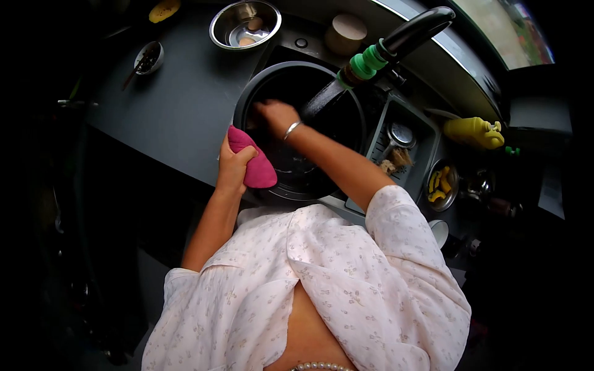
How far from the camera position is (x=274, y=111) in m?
0.389

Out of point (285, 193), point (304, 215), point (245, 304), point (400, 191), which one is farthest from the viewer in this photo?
point (285, 193)

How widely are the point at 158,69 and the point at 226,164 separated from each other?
526mm

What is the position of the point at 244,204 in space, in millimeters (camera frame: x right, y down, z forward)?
(-152, 76, 650)

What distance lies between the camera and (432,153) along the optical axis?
0.516m

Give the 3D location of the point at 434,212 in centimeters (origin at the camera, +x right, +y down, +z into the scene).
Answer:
(49.6, 10.1, 50.3)

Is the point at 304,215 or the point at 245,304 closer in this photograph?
the point at 245,304

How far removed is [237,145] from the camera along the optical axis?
0.335m

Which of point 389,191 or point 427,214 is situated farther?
point 427,214

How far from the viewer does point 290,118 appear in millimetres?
398

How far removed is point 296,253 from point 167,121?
57.8 cm

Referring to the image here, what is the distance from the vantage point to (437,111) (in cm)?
46.3

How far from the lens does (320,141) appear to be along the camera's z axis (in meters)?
0.359

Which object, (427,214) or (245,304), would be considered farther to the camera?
(427,214)

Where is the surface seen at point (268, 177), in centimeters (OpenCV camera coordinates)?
(-3.7, -1.0, 35.9)

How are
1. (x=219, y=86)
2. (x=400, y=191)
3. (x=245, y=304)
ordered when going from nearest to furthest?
1. (x=245, y=304)
2. (x=400, y=191)
3. (x=219, y=86)

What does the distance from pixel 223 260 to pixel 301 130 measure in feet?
0.938

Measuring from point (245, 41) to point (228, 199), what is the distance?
1.464ft

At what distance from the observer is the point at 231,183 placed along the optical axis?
1.058 feet

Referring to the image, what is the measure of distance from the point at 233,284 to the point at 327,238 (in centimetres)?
13.3

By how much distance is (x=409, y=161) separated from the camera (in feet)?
1.817

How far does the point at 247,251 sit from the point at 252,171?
0.505 feet

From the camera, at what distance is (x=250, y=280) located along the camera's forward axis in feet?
0.623
